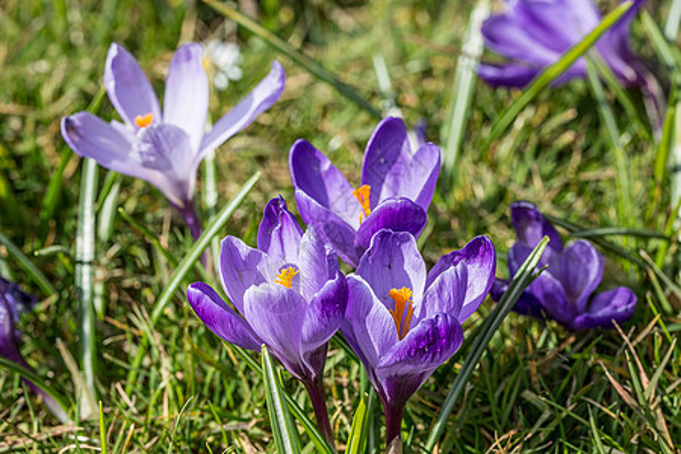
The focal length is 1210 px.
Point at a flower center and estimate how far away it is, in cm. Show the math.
Position in the image: (400, 309)
Opposite edges: (401, 288), (401, 339)
Size in the image = 339 - 288 = 51 px
Actual size ~ 1.6 cm
Depth = focal length * actual size / size in the image = 1210 * 1.6 / 51 = 38.0 cm
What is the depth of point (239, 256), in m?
0.39
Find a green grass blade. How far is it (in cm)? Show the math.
Position in the image: (85, 271)
Opposite edges: (85, 159), (94, 395)
Size in the image = sqrt((94 - 85)**2 + (395 - 159)**2) = 236 px
Actual size ~ 10.0 cm
Depth = focal length * actual size / size in the image = 1210 * 10.0 / 236 = 51.3 cm
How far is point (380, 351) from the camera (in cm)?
37.1
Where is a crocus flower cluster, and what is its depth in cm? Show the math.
Position in the image: (366, 297)
Opposite edges: (227, 339), (481, 236)
Size in the image = sqrt((481 - 227)**2 + (339 - 236)**2) = 274 px
Actual size ~ 8.7 cm
Depth = focal length * actual size / size in the image = 1210 * 8.7 / 274 = 38.4 cm
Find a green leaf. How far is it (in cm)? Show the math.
Position in the image: (186, 268)
Opposite edges: (126, 391), (258, 171)
Size in the image = sqrt((258 - 126)**2 + (391 - 171)**2) = 257 px
Actual size ~ 9.9 cm
Depth = focal length * actual size / size in the image = 1210 * 9.9 / 257 = 46.6 cm
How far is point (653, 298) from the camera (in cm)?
49.7
